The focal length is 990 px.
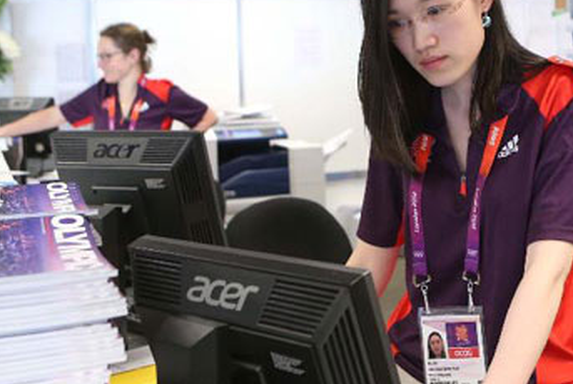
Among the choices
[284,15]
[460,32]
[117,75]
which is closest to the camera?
[460,32]

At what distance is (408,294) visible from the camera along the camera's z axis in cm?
171

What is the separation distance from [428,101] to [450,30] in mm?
199

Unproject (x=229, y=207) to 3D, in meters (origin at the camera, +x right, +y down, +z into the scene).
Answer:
(-0.30, 0.09, 5.39)

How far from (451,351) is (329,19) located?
6984mm

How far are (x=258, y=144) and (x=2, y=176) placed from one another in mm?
3228

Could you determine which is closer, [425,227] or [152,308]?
[152,308]

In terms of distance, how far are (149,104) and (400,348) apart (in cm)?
347

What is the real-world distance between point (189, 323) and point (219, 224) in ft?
2.12

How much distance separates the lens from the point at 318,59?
829 centimetres

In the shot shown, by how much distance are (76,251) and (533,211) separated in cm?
79

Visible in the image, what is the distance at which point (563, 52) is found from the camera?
512 cm

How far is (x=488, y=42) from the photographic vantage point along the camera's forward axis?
1.58m

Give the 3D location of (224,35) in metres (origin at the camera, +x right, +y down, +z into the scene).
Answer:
(-0.49, -1.25, 8.03)

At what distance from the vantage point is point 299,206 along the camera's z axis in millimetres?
2763

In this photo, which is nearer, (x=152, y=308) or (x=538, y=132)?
(x=152, y=308)

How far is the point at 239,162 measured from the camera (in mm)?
5596

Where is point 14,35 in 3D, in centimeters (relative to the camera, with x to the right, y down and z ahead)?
(-202, -116, 756)

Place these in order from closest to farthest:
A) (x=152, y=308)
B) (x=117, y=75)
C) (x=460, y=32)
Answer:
(x=152, y=308), (x=460, y=32), (x=117, y=75)

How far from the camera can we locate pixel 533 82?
1.56 m

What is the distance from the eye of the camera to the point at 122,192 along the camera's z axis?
1774 millimetres

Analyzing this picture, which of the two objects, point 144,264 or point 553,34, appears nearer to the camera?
point 144,264

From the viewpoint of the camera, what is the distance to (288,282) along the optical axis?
1044mm
